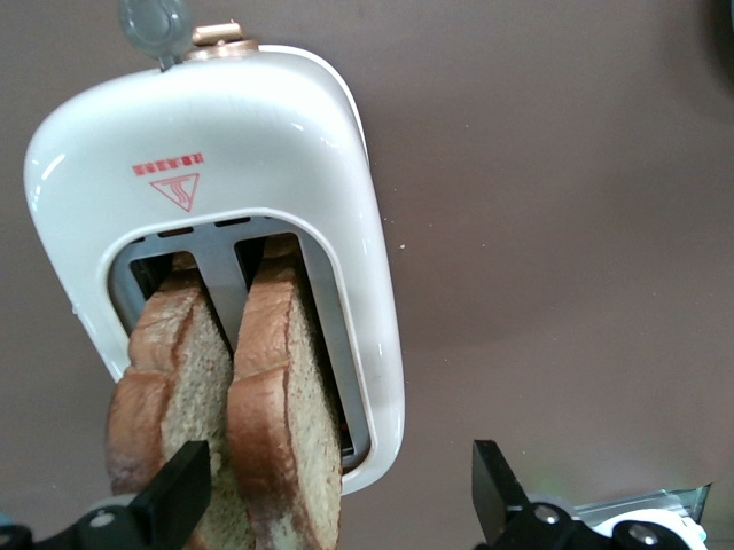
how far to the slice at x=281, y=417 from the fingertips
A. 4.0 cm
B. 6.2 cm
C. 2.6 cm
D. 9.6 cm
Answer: A. 4.0 cm
